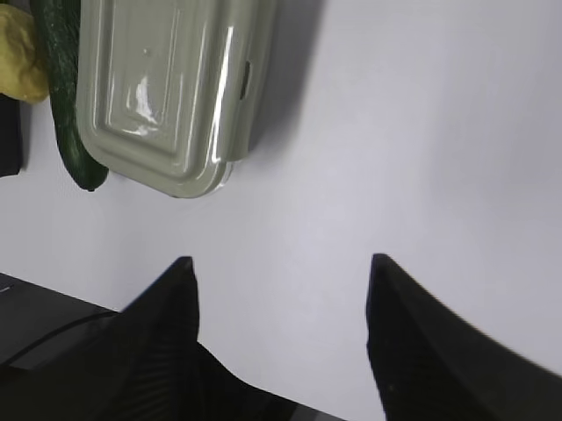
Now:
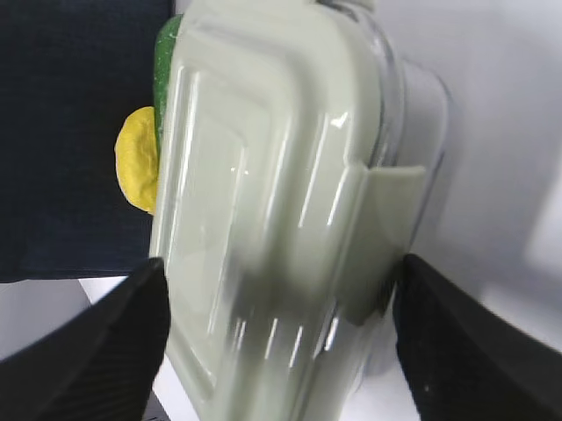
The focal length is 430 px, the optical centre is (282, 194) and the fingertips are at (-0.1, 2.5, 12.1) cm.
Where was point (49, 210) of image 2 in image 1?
out of view
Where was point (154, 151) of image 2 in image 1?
[24, 40]
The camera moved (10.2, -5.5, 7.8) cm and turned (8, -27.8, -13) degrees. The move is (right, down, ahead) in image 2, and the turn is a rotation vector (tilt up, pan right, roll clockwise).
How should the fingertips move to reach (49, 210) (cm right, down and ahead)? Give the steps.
In image 1: out of view, so can't triangulate
Depth by eye: about 27.4 cm
Right of the camera = (x - centre x) * depth / focal length = (49 - 282) * 27.4 / 430 = -14.8 cm
Down from the camera = (y - centre y) * depth / focal length = (210 - 194) * 27.4 / 430 = 1.0 cm
From the fingertips = (right, down, depth) - fingertips = (-14.8, 1.0, 27.4) - (-0.1, 2.5, 12.1) = (-14.7, -1.5, 15.3) cm
Between the fingers? no
